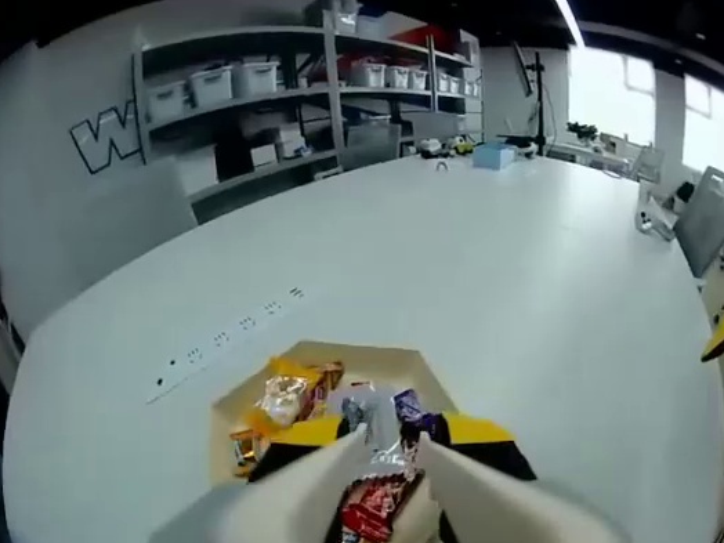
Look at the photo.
Query: Is the wooden tray at x=370, y=357 nearer to the point the photo was taken from than the red pack at x=377, y=502?
a. No
b. Yes
Result: a
Query: From where this photo was taken, how far away is the spot at pixel x=429, y=395?
a. 21 cm
b. 34 cm
c. 54 cm
Result: a
Query: Does the purple candy at x=406, y=406 appear closer to the camera than the spot at pixel x=348, y=72 in this picture?
a. No
b. Yes
Result: b
Query: How far away from the viewer does the big white table at x=492, y=259 sit?
a. 87 cm
b. 43 cm
Result: b
Query: The spot at pixel x=469, y=118 vs the spot at pixel x=387, y=118, which is nearer the lens?
a. the spot at pixel x=387, y=118
b. the spot at pixel x=469, y=118
Result: a
Query: In the actual world, the wooden tray at x=370, y=357 is how far from the spot at pixel x=469, y=118?
a. 231 cm
b. 456 cm
c. 59 cm
d. 117 cm
Result: b
